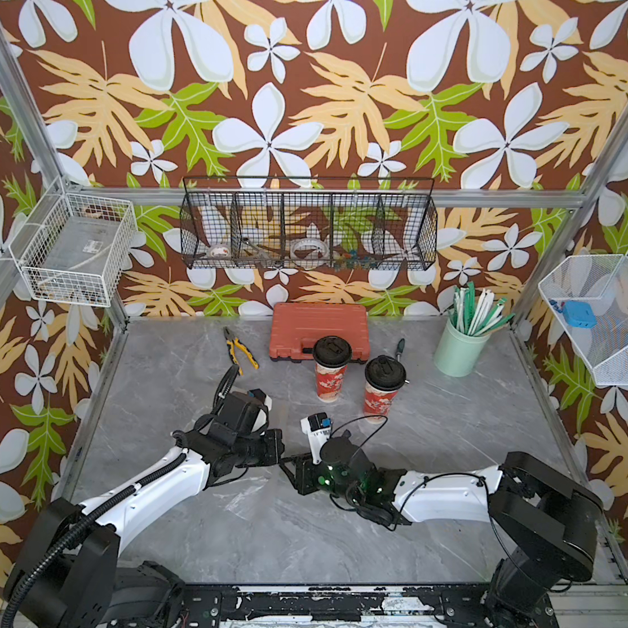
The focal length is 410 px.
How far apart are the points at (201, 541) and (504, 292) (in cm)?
104.1
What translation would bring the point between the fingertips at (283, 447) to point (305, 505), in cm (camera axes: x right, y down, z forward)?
4.5, 12.6, 1.6
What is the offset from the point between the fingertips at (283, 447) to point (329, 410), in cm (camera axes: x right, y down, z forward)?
10.9, -5.7, 17.3
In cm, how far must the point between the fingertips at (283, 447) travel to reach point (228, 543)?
22.0
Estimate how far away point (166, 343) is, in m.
1.173
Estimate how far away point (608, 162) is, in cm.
87.7
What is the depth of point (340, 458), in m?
0.661
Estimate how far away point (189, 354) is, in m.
1.157
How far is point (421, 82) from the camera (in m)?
0.782
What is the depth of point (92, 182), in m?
0.944
